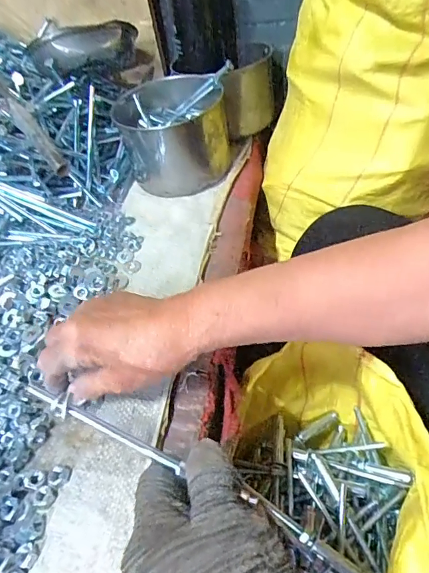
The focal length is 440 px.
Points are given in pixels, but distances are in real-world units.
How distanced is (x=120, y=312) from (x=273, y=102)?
1.368 feet

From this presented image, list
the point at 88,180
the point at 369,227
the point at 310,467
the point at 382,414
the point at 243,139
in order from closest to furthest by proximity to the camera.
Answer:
the point at 382,414 < the point at 310,467 < the point at 369,227 < the point at 88,180 < the point at 243,139

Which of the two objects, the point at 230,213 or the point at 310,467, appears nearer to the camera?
the point at 310,467

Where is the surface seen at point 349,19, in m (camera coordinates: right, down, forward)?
(0.135, -0.266, 0.434)

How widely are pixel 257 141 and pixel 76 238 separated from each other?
292 mm

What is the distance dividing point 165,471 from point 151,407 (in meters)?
0.097

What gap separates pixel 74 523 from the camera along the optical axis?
282mm

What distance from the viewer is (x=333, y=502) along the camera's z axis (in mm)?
407

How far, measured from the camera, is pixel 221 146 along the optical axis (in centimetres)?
51.2

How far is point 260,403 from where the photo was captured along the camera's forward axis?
1.410 feet

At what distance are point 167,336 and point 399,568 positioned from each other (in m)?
0.243

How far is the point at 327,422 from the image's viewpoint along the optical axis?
47.3cm

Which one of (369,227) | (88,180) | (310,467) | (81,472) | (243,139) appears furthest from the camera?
(243,139)

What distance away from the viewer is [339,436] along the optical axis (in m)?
0.493

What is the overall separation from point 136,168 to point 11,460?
356 mm

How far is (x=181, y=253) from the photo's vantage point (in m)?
0.456

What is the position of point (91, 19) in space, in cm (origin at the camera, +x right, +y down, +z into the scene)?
(-16.3, -35.6, 58.0)

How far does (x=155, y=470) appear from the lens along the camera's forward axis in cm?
24.1

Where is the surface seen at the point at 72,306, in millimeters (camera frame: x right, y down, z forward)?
(-135, 19, 415)

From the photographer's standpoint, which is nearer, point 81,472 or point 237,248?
point 81,472

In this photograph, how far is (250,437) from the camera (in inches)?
17.82

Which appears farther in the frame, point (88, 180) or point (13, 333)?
point (88, 180)

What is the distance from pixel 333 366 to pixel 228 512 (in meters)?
0.252
